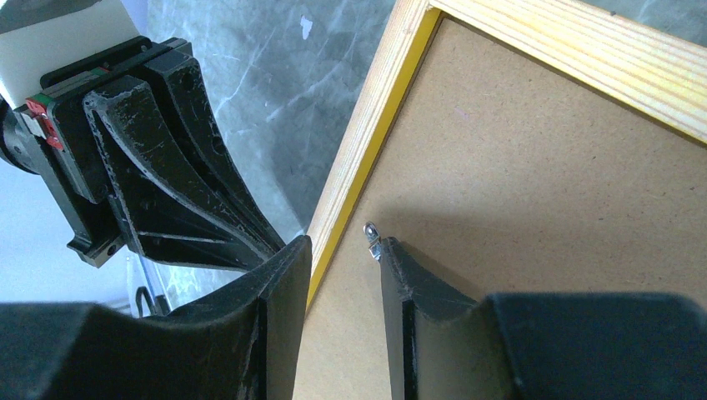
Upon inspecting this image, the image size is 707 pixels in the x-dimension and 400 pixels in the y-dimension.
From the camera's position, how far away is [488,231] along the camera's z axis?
0.126 m

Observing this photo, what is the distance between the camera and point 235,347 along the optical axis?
0.193 ft

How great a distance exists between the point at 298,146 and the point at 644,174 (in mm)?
169

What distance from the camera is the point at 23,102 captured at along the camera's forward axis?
0.411 feet

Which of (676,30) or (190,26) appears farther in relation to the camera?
(190,26)

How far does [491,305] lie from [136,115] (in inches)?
5.88

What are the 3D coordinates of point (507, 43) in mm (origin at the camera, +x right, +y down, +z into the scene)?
(44, -47, 108)

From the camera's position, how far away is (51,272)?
617 mm

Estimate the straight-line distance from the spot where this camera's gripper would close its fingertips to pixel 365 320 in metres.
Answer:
0.049

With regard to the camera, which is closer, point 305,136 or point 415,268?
point 415,268

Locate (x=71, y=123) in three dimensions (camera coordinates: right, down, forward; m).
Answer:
(-0.103, -0.027, 0.128)

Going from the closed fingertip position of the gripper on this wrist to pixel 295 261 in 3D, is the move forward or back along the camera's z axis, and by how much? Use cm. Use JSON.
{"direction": "back", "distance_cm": 3.7}

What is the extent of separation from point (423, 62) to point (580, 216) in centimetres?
7.5

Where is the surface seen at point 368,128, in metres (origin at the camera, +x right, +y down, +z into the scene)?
(0.003, -0.029, 0.149)

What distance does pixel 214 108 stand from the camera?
12.02 inches

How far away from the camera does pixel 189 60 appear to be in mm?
157

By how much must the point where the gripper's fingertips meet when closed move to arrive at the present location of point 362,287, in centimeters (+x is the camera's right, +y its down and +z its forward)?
(0.7, 2.4, 2.5)

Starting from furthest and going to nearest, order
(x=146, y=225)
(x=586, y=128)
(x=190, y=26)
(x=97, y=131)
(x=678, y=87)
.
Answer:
1. (x=190, y=26)
2. (x=146, y=225)
3. (x=97, y=131)
4. (x=586, y=128)
5. (x=678, y=87)

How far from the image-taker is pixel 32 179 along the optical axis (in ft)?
1.632

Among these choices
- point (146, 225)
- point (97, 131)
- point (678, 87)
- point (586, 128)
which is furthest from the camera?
point (146, 225)

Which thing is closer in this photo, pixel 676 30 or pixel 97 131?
pixel 676 30

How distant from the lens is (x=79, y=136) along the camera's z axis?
0.133 meters

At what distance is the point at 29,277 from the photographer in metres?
0.598

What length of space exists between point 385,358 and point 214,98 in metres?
0.248

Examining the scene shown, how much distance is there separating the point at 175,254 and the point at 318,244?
0.274 ft

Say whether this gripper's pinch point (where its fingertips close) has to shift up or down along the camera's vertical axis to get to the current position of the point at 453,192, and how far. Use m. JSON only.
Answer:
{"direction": "up", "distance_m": 0.021}
